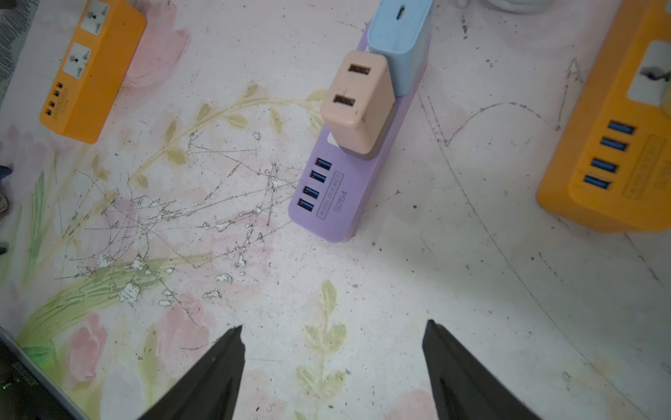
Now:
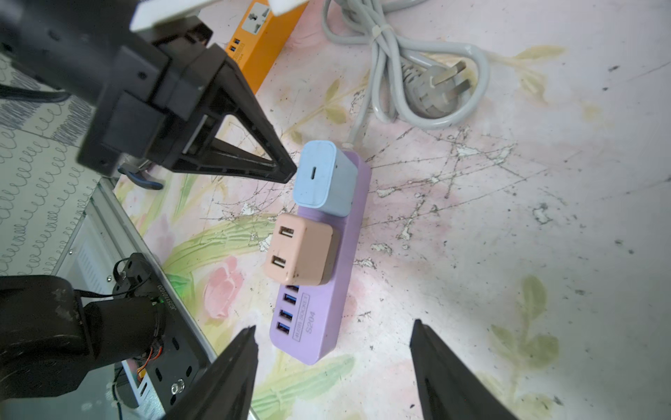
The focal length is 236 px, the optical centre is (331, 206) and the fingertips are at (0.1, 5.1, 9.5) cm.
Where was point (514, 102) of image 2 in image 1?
[307, 138]
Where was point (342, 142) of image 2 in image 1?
[183, 183]
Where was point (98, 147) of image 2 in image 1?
out of view
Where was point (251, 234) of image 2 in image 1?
[110, 286]
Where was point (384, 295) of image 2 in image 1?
[230, 320]
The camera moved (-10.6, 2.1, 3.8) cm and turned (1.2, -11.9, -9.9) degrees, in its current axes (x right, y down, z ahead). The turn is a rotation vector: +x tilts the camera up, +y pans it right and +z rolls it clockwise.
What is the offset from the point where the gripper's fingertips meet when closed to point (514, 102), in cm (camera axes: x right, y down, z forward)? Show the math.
Same point in image 1: (307, 138)
Lens distortion: small
Without the rotation = (307, 138) rotated by (-1.2, 11.9, 9.9) degrees = (368, 144)
Shift in x = 368 − 514 = -146 px
Pixels from centre = 368 − 331 = 37 px
Depth = (focal length × move right − pixels from centre × move ahead) ÷ shift = (236 × (-10.6) − 37 × 3.8) ÷ (-146) = (-2501.6 − 140.6) ÷ (-146) = -2642.2 ÷ (-146) = 18.1 cm
Right of the camera ≈ 14.1 cm
Down from the camera ≈ -7.4 cm
Offset = (right, down, depth) − fingertips = (14.1, -7.4, 18.1) − (0.1, 5.1, 9.5) = (14.0, -12.5, 8.6) cm
Is that point where the fingertips would close? no
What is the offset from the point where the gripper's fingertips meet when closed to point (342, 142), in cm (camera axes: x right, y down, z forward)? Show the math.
Same point in image 1: (183, 183)
Lens distortion: small
Without the rotation = (183, 183) rotated by (-1.2, 11.9, 9.9) degrees = (249, 171)
Shift in x = 249 − 342 = -93 px
Pixels from centre = 249 − 331 = -82 px
Depth = (focal length × move right − pixels from centre × move ahead) ÷ shift = (236 × (-10.6) − (-82) × 3.8) ÷ (-93) = (-2501.6 − (-311.6)) ÷ (-93) = -2190 ÷ (-93) = 23.5 cm
Right of the camera ≈ 1.0 cm
Down from the camera ≈ -5.9 cm
Offset = (right, down, depth) − fingertips = (1.0, -5.9, 23.5) − (0.1, 5.1, 9.5) = (0.9, -11.0, 14.0) cm
Is that point where the fingertips would close? no
